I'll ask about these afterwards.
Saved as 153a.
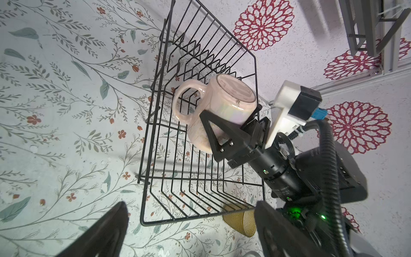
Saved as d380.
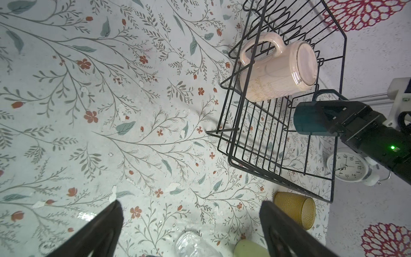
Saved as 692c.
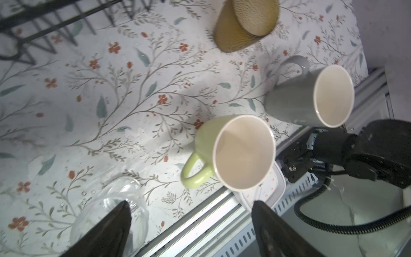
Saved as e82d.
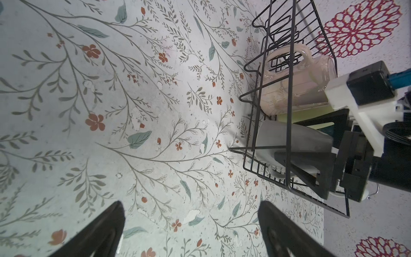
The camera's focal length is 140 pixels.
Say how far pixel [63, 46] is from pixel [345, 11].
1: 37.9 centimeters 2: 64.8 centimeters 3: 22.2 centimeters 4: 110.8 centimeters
2
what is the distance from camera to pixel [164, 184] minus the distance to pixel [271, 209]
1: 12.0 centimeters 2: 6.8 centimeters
1
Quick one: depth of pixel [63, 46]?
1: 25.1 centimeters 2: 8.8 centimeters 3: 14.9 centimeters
3
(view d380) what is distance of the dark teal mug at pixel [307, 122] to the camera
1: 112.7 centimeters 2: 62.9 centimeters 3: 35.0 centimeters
3
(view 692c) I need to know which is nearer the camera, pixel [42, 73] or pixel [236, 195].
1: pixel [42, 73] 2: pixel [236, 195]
1
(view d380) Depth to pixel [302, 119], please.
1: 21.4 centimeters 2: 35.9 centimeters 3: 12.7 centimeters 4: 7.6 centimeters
2
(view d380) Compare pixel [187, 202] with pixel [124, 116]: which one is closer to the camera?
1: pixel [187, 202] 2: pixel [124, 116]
2
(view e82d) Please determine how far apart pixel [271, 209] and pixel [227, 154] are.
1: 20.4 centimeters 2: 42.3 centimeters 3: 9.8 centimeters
1
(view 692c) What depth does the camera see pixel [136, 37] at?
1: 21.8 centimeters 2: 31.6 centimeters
1
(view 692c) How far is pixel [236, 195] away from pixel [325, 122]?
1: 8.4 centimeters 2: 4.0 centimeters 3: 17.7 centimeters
3
